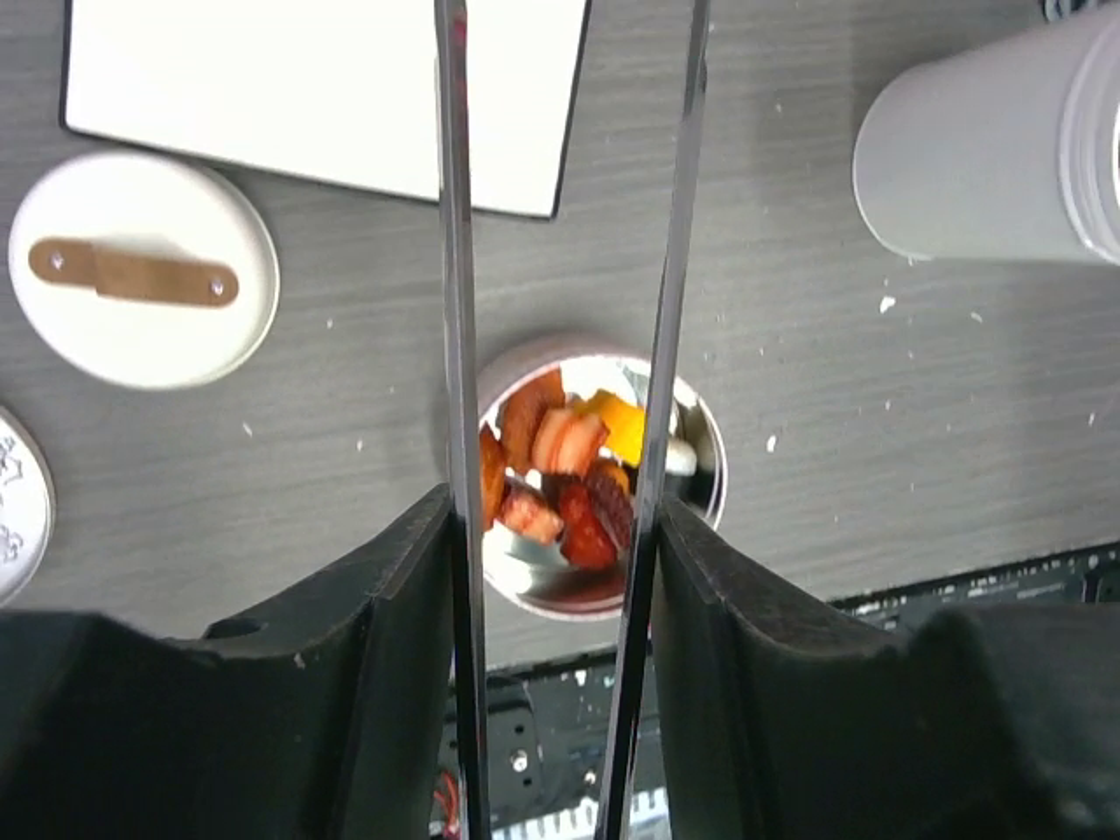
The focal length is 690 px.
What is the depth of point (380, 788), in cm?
7.9
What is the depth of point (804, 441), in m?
0.419
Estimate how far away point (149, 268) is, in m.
0.288
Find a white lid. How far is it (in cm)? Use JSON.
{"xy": [149, 205], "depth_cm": 29.5}
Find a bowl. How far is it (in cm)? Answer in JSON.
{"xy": [531, 573], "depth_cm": 38.5}
